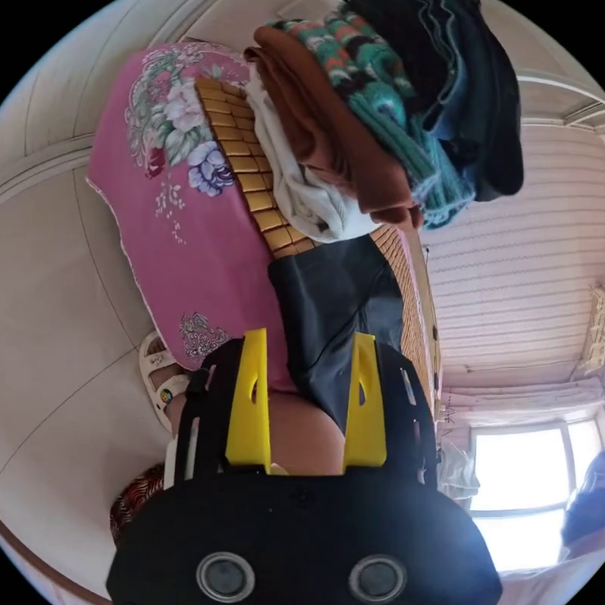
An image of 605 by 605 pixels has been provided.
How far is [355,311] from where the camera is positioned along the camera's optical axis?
1.121 ft

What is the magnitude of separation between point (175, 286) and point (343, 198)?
0.27m

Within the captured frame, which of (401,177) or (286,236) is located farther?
(286,236)

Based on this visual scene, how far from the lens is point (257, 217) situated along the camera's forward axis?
9.25 inches

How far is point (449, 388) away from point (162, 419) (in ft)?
9.47

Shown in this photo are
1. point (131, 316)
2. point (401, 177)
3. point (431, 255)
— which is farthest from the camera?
point (431, 255)

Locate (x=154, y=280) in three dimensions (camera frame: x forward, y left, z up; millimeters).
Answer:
(336, 267, 47)

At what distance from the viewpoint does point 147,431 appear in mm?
487

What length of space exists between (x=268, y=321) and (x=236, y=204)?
0.14 metres

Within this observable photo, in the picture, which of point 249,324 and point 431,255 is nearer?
point 249,324

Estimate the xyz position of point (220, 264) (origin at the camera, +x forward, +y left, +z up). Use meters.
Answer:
(0.246, 0.097, 0.046)

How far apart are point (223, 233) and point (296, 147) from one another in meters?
0.12

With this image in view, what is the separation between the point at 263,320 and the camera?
0.26 meters

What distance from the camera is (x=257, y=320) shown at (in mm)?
256

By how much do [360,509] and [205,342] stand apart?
0.34 meters

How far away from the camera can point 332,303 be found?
0.30m

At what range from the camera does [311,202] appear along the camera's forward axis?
0.727ft

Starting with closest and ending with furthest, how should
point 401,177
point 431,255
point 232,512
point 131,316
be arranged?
point 232,512
point 401,177
point 131,316
point 431,255

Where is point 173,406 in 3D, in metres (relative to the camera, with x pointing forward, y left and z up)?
(0.446, 0.332, -0.253)

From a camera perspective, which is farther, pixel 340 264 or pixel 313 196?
pixel 340 264

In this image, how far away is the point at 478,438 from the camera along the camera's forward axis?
163.8 centimetres

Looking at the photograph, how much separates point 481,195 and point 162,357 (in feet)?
2.52

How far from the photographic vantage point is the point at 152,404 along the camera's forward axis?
52.6cm
